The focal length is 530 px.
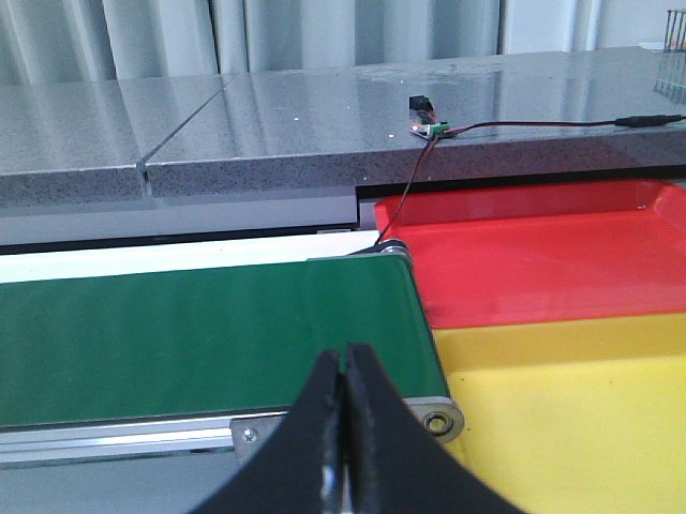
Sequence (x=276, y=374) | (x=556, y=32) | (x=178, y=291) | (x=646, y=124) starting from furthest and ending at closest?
(x=556, y=32) > (x=646, y=124) > (x=178, y=291) > (x=276, y=374)

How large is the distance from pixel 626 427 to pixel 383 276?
0.17m

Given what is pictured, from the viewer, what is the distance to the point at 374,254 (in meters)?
0.40

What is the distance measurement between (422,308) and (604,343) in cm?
14.1

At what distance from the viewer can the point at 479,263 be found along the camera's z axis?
51.4 cm

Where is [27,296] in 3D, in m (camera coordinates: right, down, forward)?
(-0.221, 0.036, 0.378)

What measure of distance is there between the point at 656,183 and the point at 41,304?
23.57 inches

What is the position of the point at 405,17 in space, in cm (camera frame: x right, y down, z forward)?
(13.9, -47.9, 112.0)

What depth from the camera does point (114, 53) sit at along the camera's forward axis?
1107 millimetres

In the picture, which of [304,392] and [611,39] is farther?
[611,39]

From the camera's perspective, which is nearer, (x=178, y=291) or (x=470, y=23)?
(x=178, y=291)

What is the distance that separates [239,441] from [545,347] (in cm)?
22.4

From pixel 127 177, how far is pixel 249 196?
0.415 feet

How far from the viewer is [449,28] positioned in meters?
1.13

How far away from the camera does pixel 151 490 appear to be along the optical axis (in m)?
0.28

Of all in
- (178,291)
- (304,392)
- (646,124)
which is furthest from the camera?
(646,124)

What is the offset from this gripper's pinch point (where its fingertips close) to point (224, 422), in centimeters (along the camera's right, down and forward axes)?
(-6.0, 5.6, 14.7)

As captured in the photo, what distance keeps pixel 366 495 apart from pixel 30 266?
615 millimetres

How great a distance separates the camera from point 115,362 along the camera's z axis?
0.998 ft

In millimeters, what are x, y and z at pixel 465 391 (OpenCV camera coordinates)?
(86, 99, 359)

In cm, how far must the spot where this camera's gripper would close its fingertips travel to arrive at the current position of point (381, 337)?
19.3

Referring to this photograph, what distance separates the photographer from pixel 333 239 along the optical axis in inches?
23.25

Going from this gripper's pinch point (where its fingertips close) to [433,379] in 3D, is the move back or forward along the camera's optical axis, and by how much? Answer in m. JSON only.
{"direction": "forward", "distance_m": 0.157}

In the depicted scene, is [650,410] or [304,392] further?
[650,410]

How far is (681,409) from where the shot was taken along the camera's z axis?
333mm

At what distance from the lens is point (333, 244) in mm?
580

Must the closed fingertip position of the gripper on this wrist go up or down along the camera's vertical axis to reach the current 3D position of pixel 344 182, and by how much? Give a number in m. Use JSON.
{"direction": "up", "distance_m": 0.099}
